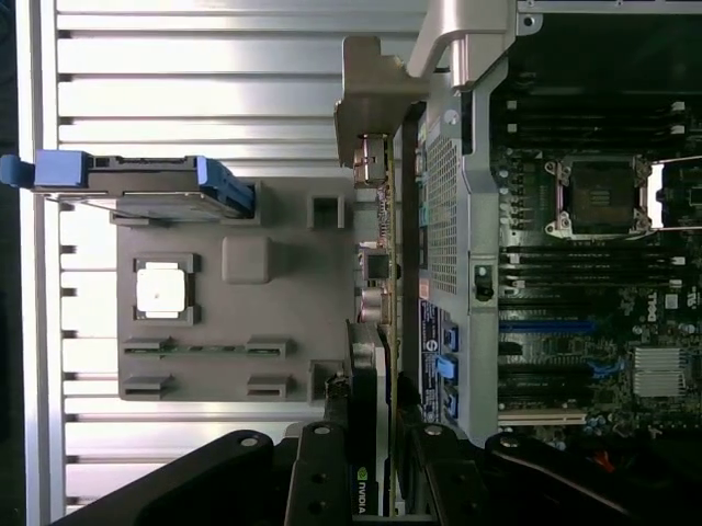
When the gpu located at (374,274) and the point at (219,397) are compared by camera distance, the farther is the point at (219,397).
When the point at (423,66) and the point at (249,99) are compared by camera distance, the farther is the point at (249,99).
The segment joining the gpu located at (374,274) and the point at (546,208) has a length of 11.6 in.
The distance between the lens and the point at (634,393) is 15.5 in.
